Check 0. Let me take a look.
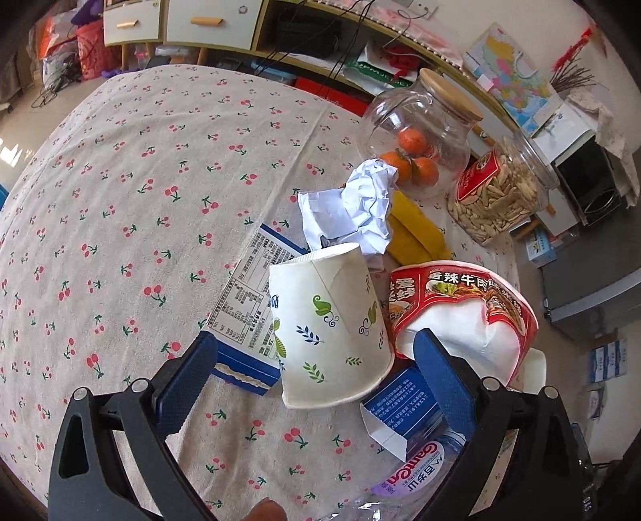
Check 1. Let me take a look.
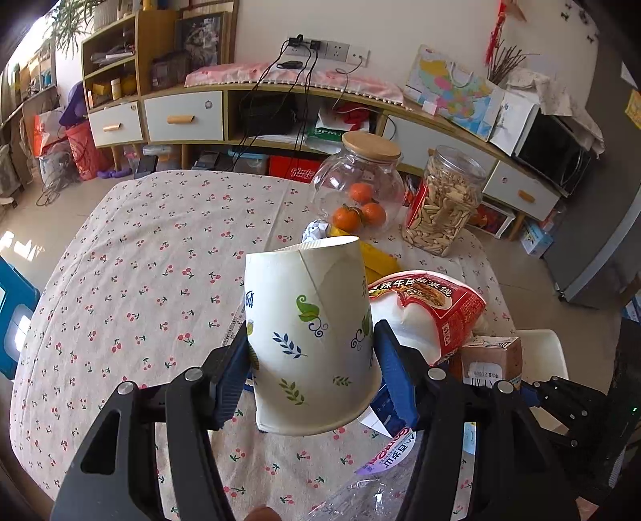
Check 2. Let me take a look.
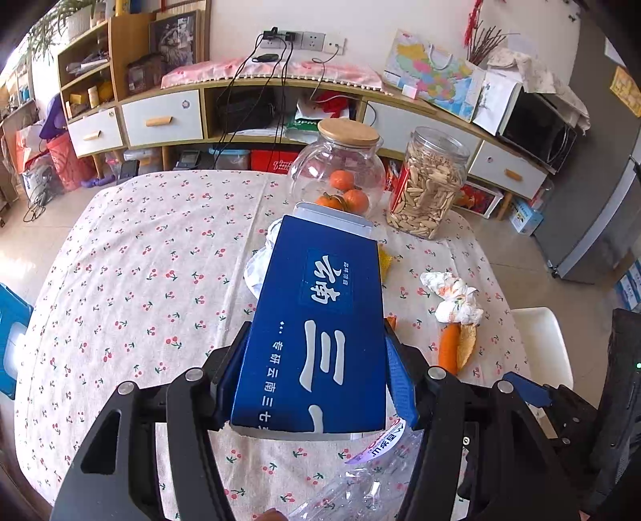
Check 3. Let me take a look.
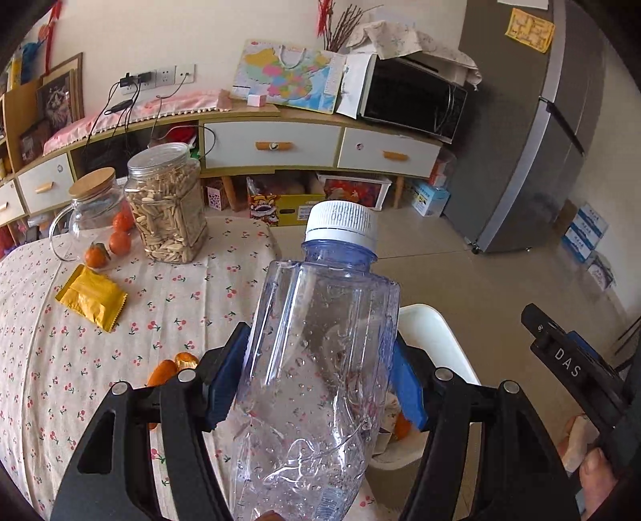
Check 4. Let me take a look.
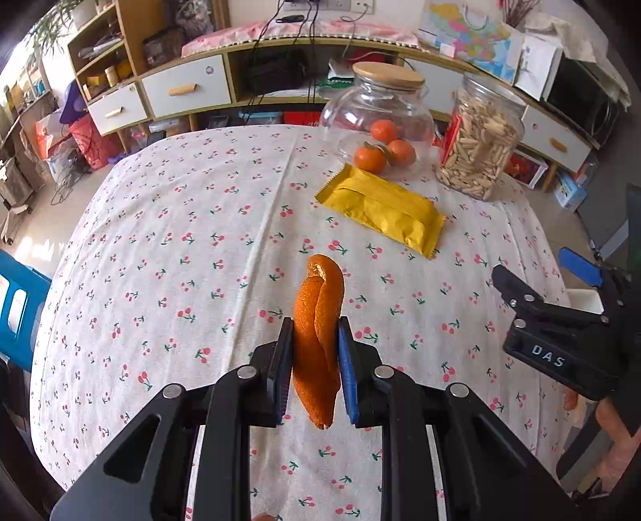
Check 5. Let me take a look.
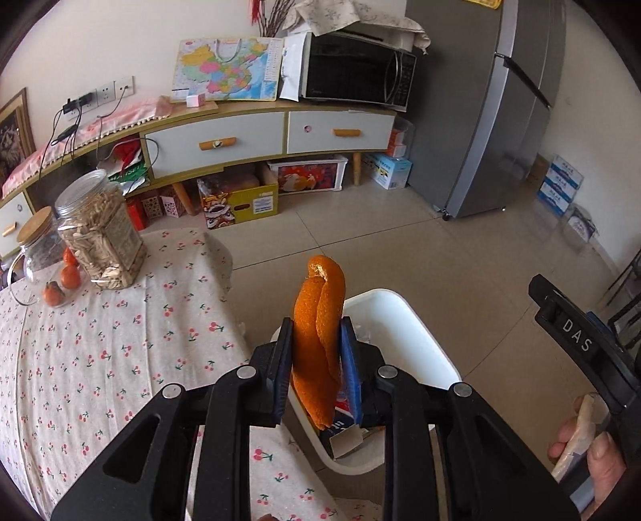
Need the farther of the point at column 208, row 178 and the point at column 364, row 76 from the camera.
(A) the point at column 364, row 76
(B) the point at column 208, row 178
B
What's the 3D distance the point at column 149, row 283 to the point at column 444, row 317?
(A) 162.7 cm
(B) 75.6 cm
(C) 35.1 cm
B
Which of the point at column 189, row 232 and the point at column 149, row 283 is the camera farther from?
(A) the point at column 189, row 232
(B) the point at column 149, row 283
A
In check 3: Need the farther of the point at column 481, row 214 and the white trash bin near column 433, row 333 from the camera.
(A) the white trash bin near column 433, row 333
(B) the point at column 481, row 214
B
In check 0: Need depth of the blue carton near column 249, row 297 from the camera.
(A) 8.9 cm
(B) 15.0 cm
B
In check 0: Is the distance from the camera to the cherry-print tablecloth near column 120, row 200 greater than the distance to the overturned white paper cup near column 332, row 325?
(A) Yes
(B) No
A
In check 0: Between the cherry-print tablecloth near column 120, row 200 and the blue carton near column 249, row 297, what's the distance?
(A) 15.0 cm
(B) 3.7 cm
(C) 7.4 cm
A
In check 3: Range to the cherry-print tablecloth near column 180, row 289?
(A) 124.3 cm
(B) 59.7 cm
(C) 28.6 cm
C
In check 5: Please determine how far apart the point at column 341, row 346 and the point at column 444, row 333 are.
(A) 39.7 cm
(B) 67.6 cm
B
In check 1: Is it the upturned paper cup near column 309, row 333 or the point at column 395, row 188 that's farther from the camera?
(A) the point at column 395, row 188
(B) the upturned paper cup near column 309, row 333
A
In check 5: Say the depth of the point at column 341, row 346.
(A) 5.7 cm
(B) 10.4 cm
B
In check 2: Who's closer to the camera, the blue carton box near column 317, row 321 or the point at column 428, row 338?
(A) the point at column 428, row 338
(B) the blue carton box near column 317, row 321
B
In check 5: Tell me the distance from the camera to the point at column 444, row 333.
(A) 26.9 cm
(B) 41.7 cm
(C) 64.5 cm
C
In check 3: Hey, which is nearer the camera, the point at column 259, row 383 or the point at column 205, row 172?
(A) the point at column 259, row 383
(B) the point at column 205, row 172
A
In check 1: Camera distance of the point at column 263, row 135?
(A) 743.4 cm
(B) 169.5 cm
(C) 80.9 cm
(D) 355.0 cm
C
